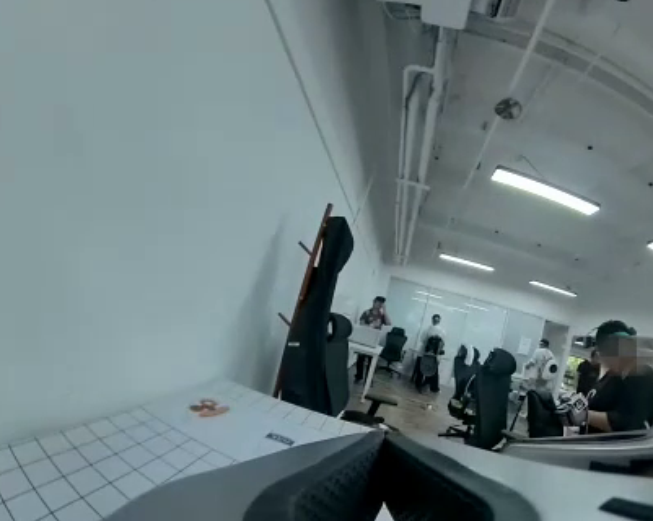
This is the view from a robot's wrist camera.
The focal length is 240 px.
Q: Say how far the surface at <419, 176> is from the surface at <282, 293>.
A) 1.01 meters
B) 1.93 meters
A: B
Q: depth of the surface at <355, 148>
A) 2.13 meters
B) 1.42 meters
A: A
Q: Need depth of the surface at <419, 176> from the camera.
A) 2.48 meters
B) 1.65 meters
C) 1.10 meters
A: A
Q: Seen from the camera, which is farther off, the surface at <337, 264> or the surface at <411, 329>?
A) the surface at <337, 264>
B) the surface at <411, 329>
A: B
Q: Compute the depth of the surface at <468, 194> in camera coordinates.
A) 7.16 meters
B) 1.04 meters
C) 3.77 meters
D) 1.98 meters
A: C
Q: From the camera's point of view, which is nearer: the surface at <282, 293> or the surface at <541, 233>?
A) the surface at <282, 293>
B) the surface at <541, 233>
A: A
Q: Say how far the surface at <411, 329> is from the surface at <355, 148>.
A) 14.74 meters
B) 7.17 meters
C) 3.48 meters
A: C
